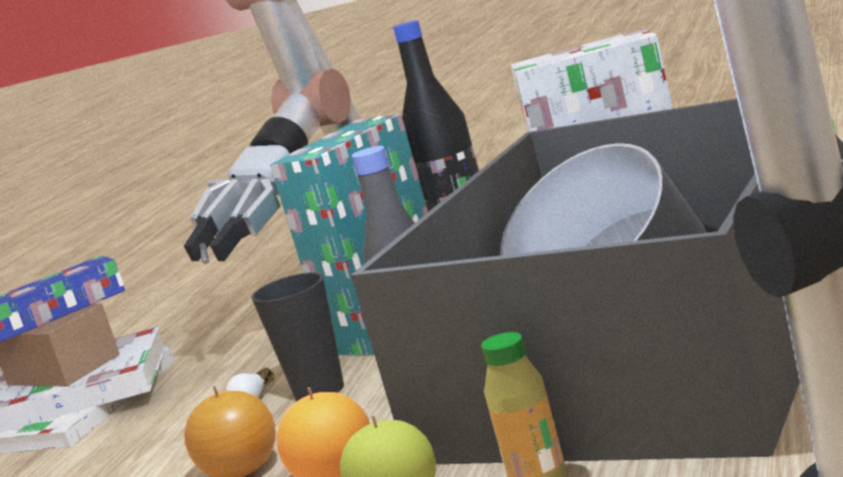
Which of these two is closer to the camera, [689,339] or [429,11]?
[689,339]

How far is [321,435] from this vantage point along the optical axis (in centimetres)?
100.7

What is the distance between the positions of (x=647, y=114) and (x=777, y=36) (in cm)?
57.6

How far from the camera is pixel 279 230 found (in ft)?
6.40

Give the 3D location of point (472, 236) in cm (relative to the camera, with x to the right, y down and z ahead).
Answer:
(4.8, -0.2, 117.8)

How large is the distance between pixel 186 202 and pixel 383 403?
49.83 inches

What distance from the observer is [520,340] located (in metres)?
0.92

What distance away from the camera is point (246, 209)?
133.5 centimetres

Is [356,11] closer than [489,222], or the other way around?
[489,222]

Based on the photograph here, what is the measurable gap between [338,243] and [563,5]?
8.357 ft

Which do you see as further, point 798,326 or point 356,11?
point 356,11

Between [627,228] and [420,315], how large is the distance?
1.091 ft

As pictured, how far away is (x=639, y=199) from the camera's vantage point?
4.025 feet

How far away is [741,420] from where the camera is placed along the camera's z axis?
35.40 inches

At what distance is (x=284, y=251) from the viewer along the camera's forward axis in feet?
5.96

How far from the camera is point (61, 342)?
133.2 cm

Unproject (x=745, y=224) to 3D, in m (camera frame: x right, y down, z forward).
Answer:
(0.188, -0.008, 0.736)
